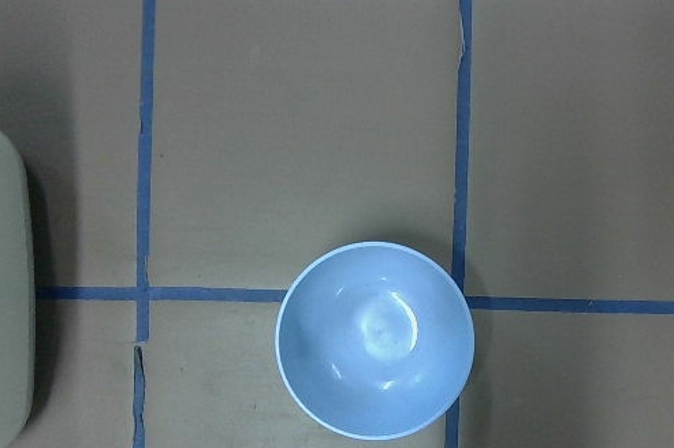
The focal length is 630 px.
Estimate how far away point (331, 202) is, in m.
0.490
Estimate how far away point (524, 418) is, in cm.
49.0
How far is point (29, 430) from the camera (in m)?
0.500
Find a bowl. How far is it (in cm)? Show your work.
Position in the image: (373, 327)
Edges: (275, 340), (473, 340)
Size in pixels = 473 - 275 = 198 px
Actual size ≈ 13.9 cm
Distance from the camera = focal length · actual size / size in pixels = 630 · 13.9 / 198 = 44.2 cm
